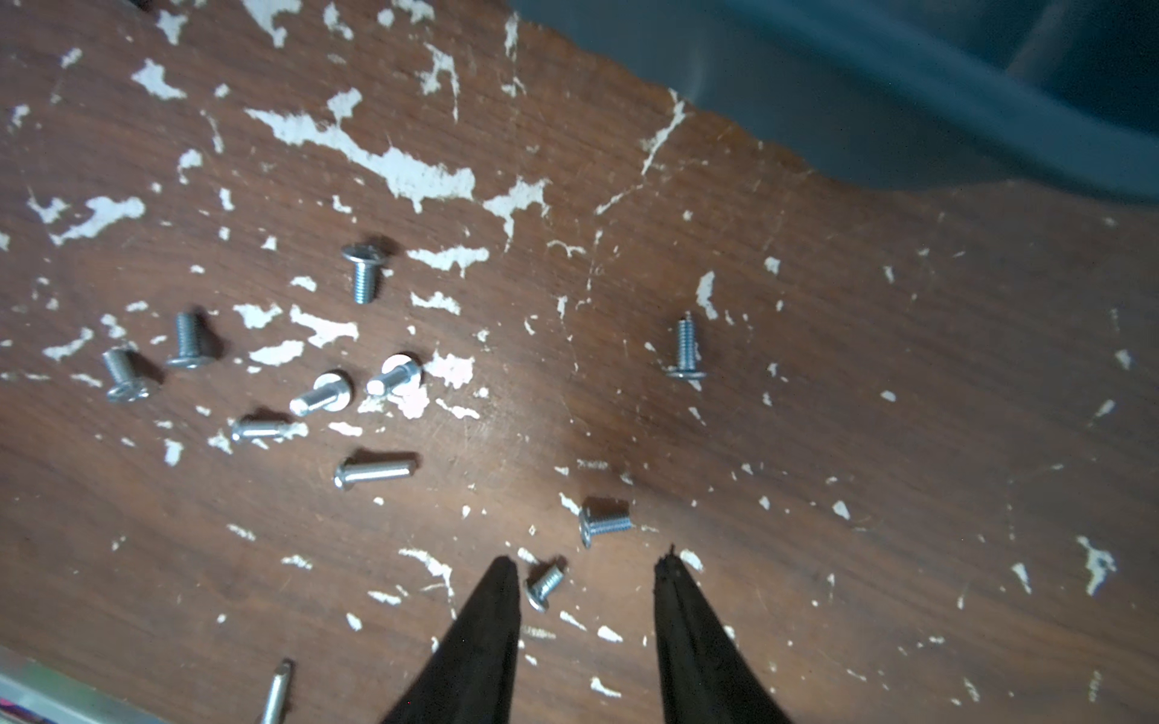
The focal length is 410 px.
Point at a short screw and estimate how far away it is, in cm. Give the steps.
Pixel: (130, 385)
Opposite edges: (125, 348), (132, 401)
Apparent size = √((132 - 125)² + (401 - 348)²) = 53 px
True size ≈ 1.6 cm
Depth = focal length · true size / apparent size = 410 · 1.6 / 53 = 12.4 cm
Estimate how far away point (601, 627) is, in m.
0.138
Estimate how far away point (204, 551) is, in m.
0.145
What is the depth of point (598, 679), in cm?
14.1
